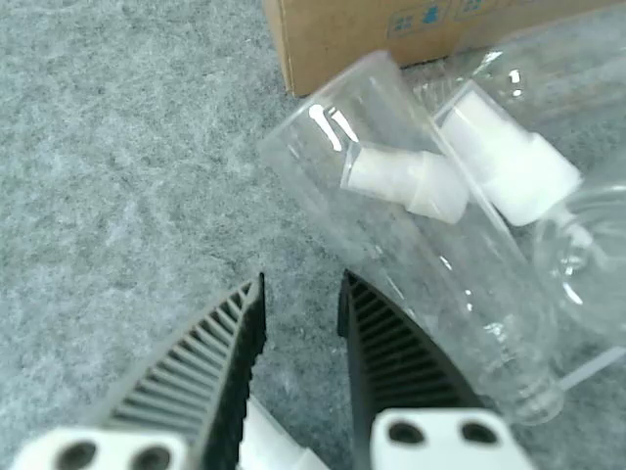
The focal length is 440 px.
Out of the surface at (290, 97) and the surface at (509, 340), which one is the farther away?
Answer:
the surface at (290, 97)
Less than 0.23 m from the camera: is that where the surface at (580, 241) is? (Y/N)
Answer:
Y
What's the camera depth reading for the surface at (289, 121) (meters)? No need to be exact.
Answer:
~0.16 m
